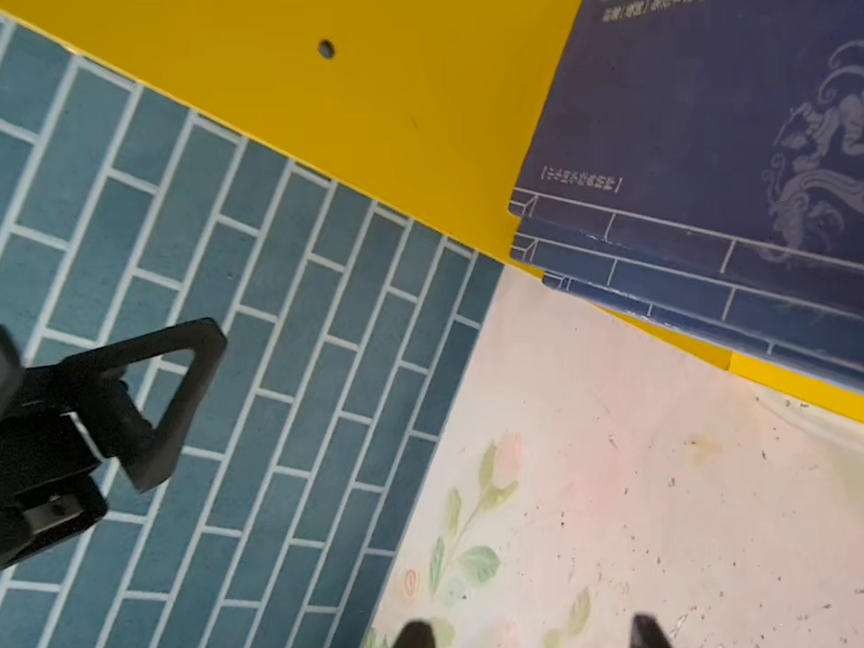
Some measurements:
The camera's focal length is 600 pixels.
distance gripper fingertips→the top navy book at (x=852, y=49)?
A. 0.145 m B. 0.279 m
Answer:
A.
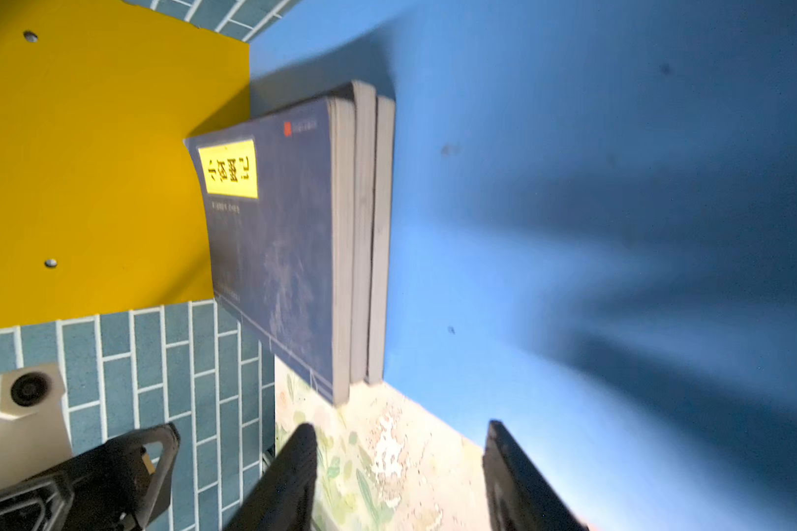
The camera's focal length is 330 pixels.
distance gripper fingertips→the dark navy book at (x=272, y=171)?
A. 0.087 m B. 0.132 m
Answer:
B.
